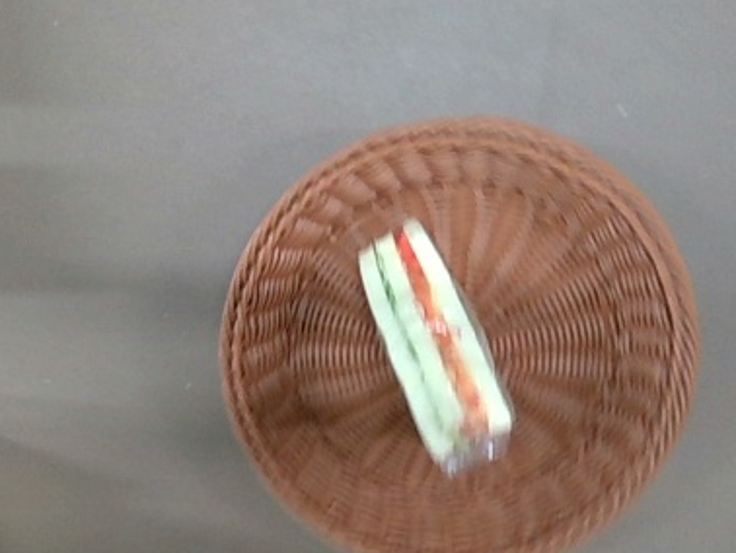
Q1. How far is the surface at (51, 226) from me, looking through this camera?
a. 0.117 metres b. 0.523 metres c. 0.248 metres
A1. b

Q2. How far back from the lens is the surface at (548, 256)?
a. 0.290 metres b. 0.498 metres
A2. b

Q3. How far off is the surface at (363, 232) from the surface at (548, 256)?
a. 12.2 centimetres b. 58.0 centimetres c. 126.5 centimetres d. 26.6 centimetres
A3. a

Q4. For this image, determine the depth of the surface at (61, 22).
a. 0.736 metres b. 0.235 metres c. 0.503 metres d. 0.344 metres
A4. c

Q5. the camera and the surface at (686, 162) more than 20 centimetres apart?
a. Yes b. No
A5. a

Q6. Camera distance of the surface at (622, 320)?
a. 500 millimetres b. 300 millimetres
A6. a

